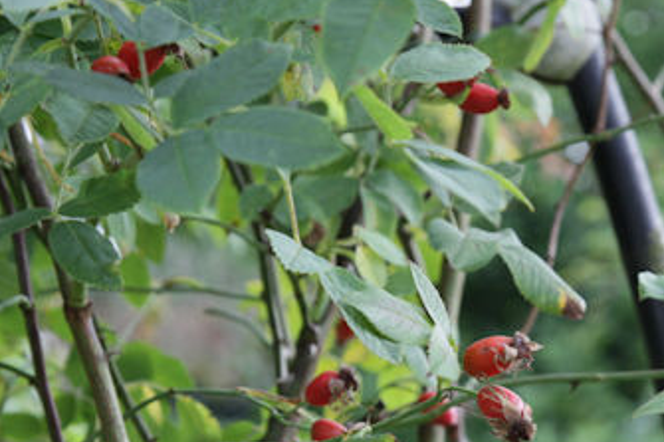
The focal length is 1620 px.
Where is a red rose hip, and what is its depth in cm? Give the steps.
Location: (498, 355)
Edges: (462, 363), (540, 345)
Size in the image = sqrt((540 - 462)^2 + (363 - 345)^2) = 80 px
Real size ≈ 3.0 cm
Depth = focal length * real size / size in the image = 1620 * 3.0 / 80 = 60.8 cm
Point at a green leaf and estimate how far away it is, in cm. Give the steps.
Location: (276, 137)
Edges: (213, 131), (341, 145)
Size in the image = sqrt((341 - 213)^2 + (145 - 131)^2) = 129 px
Real size ≈ 3.9 cm
Depth = focal length * real size / size in the image = 1620 * 3.9 / 129 = 49.0 cm
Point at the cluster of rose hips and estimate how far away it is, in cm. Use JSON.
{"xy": [502, 397], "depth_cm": 59.6}
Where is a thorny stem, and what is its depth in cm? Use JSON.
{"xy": [44, 395], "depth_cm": 69.0}
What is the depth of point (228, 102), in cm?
49.4
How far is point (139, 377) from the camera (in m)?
0.87
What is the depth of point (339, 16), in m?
0.47
